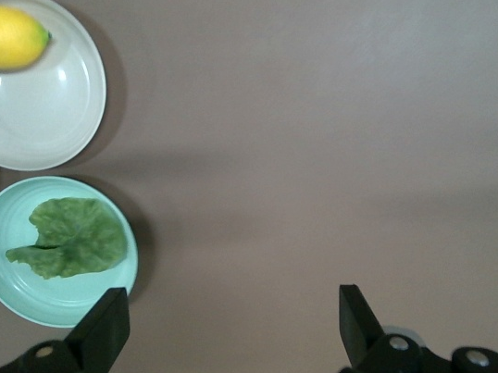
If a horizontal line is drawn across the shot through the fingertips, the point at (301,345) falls below it.
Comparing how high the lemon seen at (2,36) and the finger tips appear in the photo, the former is higher.
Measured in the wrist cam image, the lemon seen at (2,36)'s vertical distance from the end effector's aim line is 16.5 cm up.
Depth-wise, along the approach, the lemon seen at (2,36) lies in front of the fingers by 23.2 cm.
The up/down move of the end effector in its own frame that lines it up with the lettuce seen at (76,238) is 6.9 cm down.
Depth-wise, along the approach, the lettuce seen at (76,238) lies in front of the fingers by 27.6 cm.
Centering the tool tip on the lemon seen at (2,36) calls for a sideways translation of 25.6 cm to the left.
